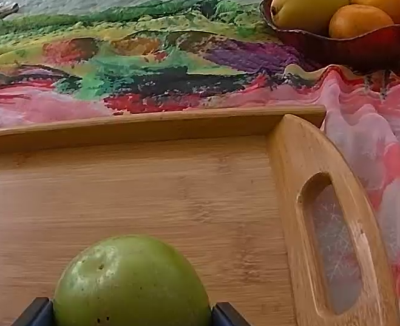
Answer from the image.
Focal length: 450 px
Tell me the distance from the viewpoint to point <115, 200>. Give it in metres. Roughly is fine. About 0.25 m.
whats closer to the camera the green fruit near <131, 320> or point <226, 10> The green fruit near <131, 320>.
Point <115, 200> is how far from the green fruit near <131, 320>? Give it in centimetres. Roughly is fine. About 14 cm.
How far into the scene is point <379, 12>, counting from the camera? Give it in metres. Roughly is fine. About 0.39 m.
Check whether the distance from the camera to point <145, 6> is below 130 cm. Yes.
